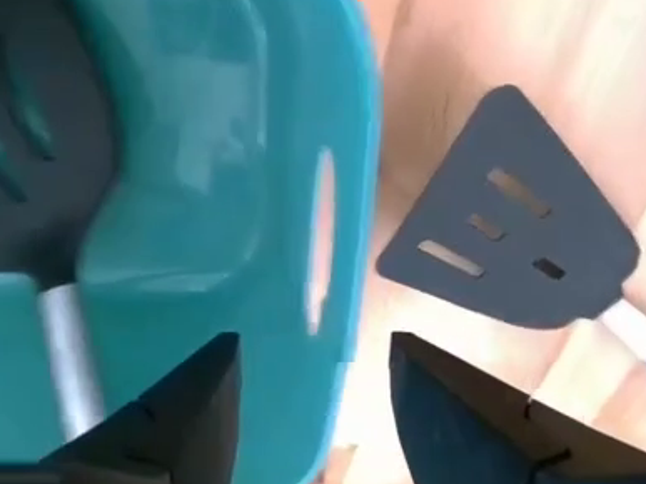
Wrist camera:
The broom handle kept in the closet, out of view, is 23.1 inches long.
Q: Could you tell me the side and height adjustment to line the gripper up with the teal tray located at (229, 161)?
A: left: 2.7 centimetres / up: 1.8 centimetres
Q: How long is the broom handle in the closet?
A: 23.1 inches
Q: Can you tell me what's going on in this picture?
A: A gripper's two dark fingers hover over a teal plastic container holding a dark slotted utensil, with a grey slotted spatula lying on the pale surface beside it.
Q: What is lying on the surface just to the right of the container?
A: A grey slotted spatula
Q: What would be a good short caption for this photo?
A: Slotted kitchen tools in and beside a teal tray, seen from a gripper's camera.
